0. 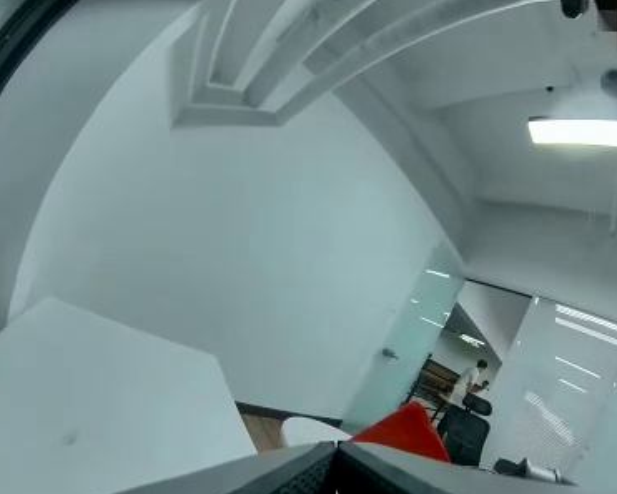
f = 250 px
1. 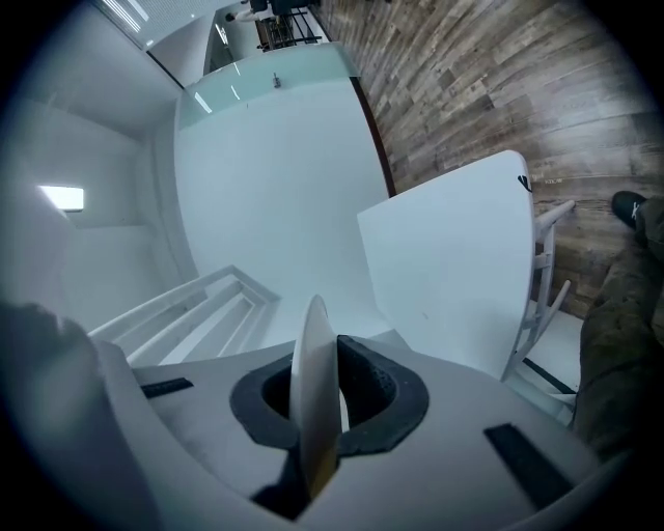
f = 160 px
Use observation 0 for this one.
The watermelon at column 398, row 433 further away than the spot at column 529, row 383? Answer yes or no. No
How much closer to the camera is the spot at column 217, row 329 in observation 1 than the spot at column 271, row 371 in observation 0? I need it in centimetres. 74 cm
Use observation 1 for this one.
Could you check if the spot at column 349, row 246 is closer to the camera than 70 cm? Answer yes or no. No
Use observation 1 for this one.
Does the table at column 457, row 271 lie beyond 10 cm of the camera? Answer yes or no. Yes
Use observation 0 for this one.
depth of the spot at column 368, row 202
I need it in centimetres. ~211 cm
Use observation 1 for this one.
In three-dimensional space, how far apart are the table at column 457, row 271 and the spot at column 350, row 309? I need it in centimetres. ~95 cm
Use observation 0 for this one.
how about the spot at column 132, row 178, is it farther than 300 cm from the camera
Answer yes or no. No
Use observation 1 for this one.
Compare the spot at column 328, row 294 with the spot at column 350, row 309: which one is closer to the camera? The spot at column 350, row 309
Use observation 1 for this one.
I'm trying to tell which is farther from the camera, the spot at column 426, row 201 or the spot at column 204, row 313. The spot at column 204, row 313
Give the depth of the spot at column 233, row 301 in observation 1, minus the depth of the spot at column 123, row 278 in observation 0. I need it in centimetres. 23 cm
